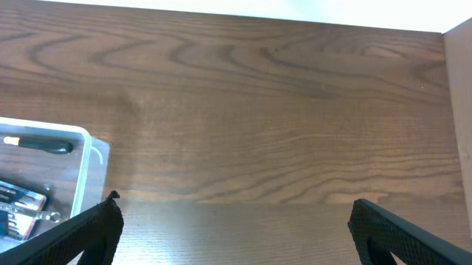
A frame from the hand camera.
Q: Which way should the end effector shift to line up with the silver wrench, left or right?
A: Going by the photo, left.
Q: Please find the distance between the container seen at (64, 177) and the gripper's fingertips.
A: The fingertips are 15.8 inches from the container.
Q: How much distance separates the camera from the silver wrench?
A: The camera is 14.6 inches from the silver wrench.
